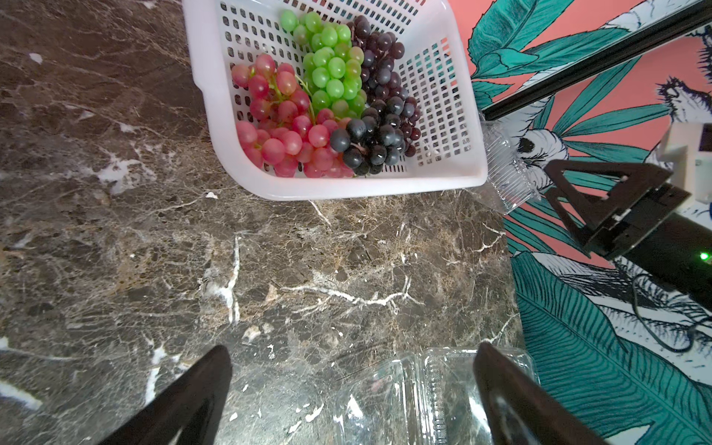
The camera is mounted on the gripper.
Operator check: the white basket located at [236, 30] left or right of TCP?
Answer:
Left.
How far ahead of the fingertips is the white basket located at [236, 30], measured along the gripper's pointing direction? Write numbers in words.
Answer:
Ten inches.
